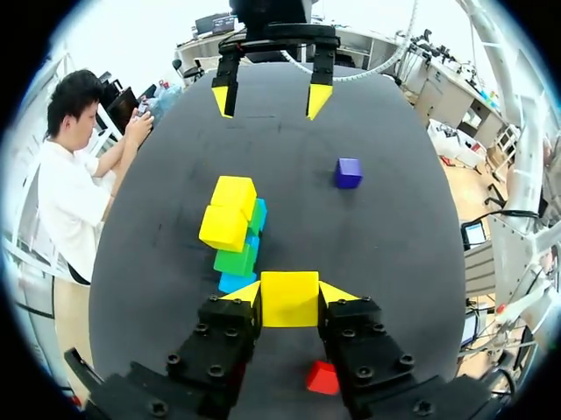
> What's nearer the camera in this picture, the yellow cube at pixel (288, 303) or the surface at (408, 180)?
the yellow cube at pixel (288, 303)
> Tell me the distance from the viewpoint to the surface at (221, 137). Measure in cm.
Depth: 30.9 cm.
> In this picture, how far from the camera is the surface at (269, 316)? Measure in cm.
About 8.8 cm from the camera.
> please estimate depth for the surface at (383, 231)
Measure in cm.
The surface at (383, 231) sits about 22.5 cm away.
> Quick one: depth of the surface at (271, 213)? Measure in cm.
Its depth is about 24.0 cm.
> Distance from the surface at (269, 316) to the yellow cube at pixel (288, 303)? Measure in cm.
That's roughly 1.3 cm.
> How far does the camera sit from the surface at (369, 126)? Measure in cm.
Approximately 31.5 cm.
